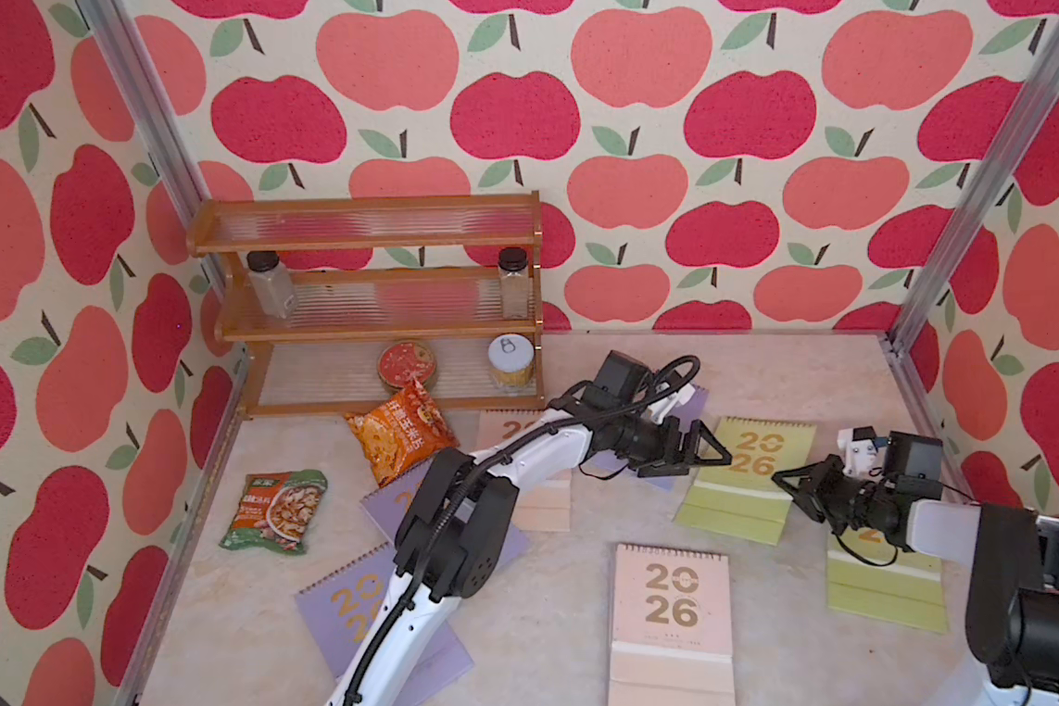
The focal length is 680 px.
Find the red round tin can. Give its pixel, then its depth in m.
(402, 360), 1.135 m
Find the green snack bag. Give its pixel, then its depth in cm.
(279, 510), 98.0 cm
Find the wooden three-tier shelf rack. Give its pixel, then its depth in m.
(333, 304), 1.169 m
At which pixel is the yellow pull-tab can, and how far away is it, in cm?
(510, 355), 111.7 cm
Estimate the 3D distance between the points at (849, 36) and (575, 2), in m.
0.362
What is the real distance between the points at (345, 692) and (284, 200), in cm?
75.1
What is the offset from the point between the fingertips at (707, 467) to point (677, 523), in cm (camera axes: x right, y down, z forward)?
-4.0, 8.4, 1.5
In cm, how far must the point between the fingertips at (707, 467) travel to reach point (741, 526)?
9.7
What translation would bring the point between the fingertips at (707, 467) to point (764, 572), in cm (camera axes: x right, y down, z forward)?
7.1, 14.1, -3.6
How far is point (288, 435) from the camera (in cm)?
110.0
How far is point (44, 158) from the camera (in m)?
0.737
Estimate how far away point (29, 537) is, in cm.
71.5
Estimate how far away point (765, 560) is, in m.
0.952
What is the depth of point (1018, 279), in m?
0.986
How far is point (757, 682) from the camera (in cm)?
84.1
